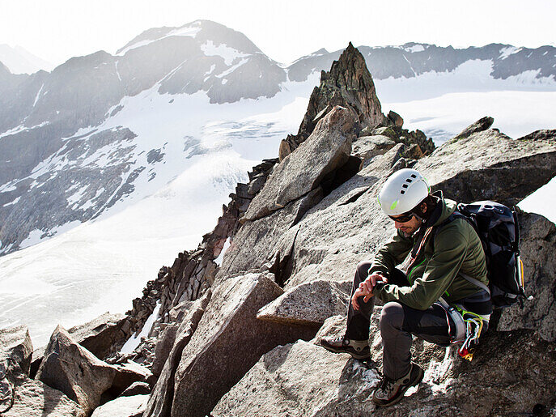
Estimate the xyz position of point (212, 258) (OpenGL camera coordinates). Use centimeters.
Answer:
(-423, -312, -2430)

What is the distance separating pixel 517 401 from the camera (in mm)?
4544

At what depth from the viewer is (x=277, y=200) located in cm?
1442

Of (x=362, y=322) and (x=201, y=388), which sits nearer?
(x=362, y=322)

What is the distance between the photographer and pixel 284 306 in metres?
7.07

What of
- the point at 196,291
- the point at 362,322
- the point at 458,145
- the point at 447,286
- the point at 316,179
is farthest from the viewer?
the point at 196,291

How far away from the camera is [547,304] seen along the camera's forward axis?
8115 mm

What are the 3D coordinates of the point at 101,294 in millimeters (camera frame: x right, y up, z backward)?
(-20567, -9964, -43238)

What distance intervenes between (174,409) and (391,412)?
13.4ft

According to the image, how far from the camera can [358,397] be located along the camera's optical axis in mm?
5095

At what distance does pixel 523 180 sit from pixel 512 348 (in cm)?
497

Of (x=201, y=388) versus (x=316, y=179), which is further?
(x=316, y=179)

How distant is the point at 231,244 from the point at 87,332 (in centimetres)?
774

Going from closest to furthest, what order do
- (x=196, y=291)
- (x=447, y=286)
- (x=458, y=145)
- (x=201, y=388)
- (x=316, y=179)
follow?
(x=447, y=286)
(x=201, y=388)
(x=458, y=145)
(x=316, y=179)
(x=196, y=291)

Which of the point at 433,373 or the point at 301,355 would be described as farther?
the point at 301,355

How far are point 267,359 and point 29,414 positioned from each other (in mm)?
6431

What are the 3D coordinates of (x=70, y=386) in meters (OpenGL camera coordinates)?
(-5.64, -4.83, -10.10)

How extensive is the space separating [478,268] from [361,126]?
51.7 ft

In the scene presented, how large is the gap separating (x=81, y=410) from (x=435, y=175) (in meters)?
10.3

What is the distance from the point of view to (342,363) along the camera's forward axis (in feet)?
18.7

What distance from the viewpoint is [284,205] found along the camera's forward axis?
14162mm

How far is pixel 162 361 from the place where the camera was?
10918 mm

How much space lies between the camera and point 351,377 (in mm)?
5351
